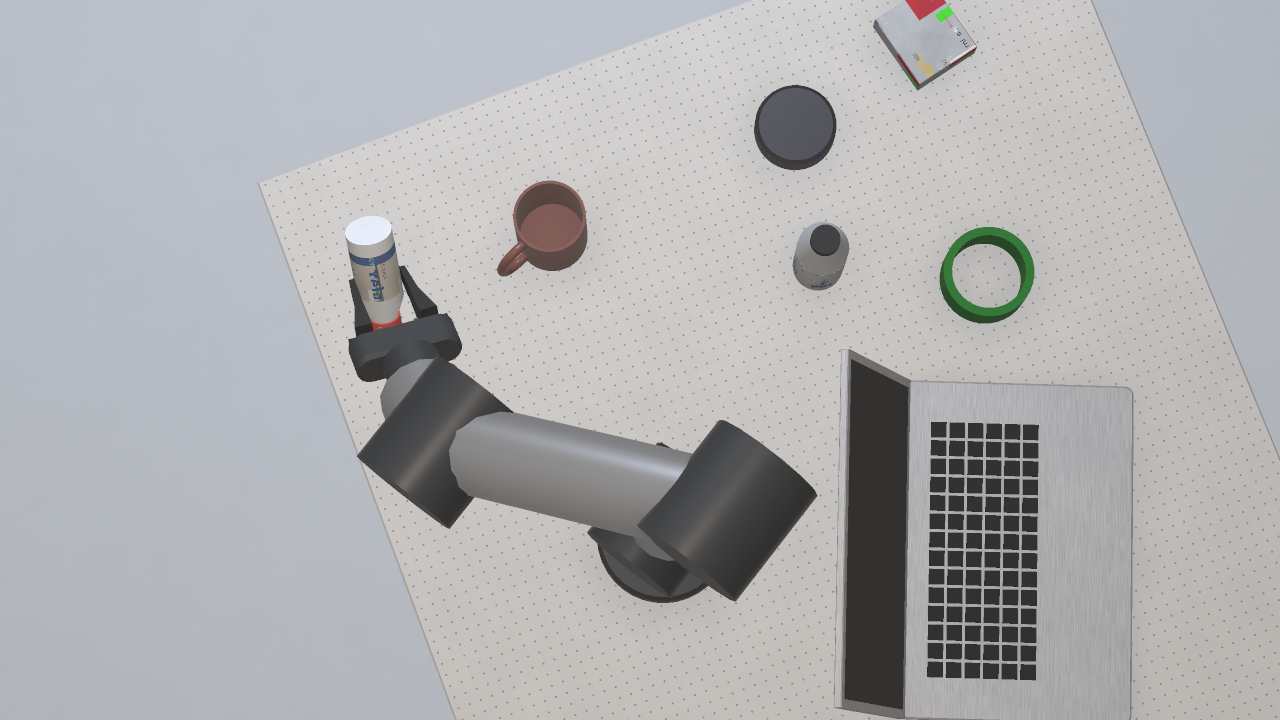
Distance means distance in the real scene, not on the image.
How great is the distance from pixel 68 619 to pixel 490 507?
3.446 feet

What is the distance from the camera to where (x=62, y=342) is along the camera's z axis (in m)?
4.330

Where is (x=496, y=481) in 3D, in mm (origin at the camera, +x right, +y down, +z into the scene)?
(-123, 104, 2850)

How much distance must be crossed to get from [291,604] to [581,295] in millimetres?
989

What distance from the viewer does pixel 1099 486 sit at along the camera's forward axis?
11.197 feet

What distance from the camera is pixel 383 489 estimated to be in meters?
3.425

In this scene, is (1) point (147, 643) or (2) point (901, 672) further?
(1) point (147, 643)

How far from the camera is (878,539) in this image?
130.19 inches

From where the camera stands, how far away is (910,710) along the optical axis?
3.379 metres

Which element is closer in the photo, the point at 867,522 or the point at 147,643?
the point at 867,522

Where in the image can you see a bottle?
(820, 256)

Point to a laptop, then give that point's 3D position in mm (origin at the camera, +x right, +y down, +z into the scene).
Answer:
[983,548], at (353, 194, 3403)

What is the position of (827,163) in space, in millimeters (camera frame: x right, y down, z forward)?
(197, -206, 3476)

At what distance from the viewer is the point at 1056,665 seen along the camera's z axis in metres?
3.386

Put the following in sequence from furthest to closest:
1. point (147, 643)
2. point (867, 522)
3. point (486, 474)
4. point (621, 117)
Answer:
1. point (147, 643)
2. point (621, 117)
3. point (867, 522)
4. point (486, 474)

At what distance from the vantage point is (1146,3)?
4.397 metres

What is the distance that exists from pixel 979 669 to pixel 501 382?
57.4 centimetres

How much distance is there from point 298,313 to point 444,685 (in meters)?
1.049

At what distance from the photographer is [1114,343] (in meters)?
3.447
